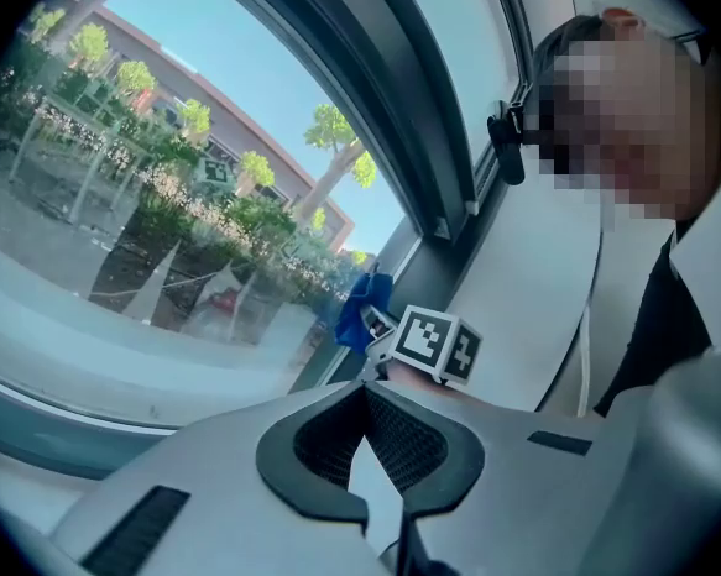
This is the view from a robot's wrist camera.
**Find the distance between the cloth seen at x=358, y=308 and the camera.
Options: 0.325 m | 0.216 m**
0.325 m

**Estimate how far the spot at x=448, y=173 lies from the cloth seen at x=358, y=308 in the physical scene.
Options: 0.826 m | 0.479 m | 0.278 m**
0.278 m

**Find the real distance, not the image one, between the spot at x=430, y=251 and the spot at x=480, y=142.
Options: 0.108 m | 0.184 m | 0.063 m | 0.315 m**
0.315 m

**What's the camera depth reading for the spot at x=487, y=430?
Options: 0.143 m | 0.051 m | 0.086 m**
0.051 m

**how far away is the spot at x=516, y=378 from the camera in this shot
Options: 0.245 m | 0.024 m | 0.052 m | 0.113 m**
0.245 m

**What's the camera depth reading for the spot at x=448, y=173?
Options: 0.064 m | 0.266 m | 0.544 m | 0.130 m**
0.266 m

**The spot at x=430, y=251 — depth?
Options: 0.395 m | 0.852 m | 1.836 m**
0.395 m

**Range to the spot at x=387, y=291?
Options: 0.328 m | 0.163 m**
0.328 m

